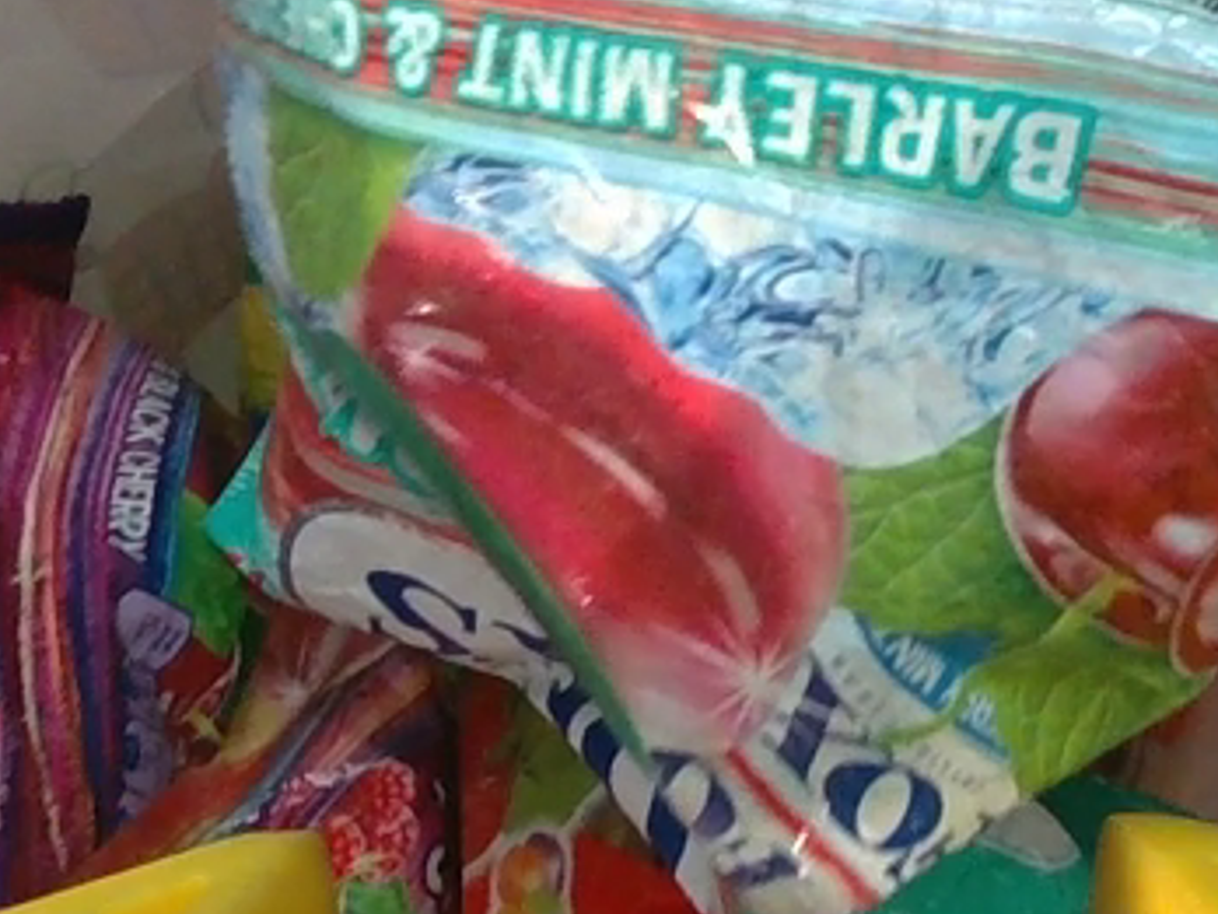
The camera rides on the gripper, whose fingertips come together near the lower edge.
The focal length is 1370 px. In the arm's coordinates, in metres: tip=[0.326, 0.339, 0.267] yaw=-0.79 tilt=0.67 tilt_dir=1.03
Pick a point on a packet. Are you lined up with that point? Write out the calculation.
Packet: at (47, 653)
Going straight down, the gripper lands at: (727, 881)
Offset right in the image ≈ -0.088 m
Offset up in the image ≈ 0.018 m
Image right, in the arm's axes = (cos(yaw), sin(yaw)) = (cos(-0.79), sin(-0.79)) = (0.704, -0.710)
Image up, in the arm's axes = (-sin(yaw), cos(yaw)) = (0.710, 0.704)
Move = offset right · image right + offset up · image up = -0.088 · (0.704, -0.710) + 0.018 · (0.710, 0.704) = (-0.049, 0.075) m
Goal = tip + move = (0.326, 0.339) + (-0.049, 0.075) = (0.277, 0.414) m
Distance to move = √((-0.049)² + 0.075²) = 0.090 m
Lined up (within 0.02 m)? 0.090 ≥ 0.02, so no
